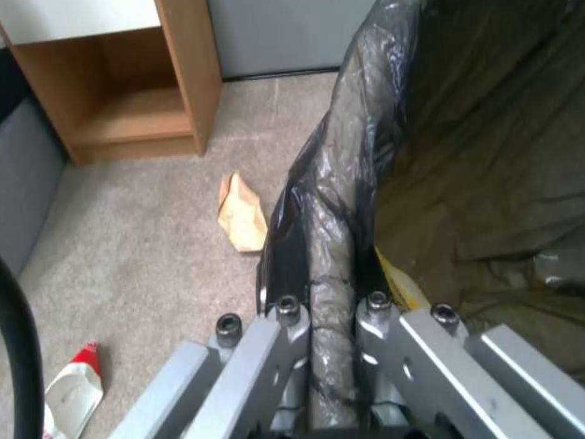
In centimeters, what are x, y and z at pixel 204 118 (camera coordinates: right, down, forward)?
(-26.0, -22.2, 90.2)

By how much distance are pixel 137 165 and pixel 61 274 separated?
301 millimetres

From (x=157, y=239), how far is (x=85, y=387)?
28.5 cm

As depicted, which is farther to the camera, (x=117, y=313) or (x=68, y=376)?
(x=117, y=313)

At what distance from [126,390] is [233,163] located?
1.592ft

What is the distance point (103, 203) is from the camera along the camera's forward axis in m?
0.807

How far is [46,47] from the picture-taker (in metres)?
0.790

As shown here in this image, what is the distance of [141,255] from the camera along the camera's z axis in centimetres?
70.7

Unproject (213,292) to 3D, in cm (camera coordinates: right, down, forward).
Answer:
(-16.5, 11.5, 64.0)

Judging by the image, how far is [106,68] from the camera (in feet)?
3.367

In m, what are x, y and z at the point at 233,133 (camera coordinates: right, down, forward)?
(-0.181, -0.196, 0.938)

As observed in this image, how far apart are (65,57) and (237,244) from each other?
669mm

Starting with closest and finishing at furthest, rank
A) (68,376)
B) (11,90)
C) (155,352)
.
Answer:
(68,376), (155,352), (11,90)

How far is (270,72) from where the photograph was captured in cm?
108.2

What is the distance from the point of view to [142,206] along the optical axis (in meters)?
0.795

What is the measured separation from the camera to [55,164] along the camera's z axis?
0.826 meters

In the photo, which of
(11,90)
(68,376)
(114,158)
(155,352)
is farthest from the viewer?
(114,158)

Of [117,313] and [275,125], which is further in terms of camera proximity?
[275,125]

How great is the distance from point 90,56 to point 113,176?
32.6 cm

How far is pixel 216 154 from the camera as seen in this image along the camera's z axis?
2.913 feet

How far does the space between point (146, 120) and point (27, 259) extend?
1.295 feet

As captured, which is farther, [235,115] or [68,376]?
[235,115]

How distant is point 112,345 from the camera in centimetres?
59.0
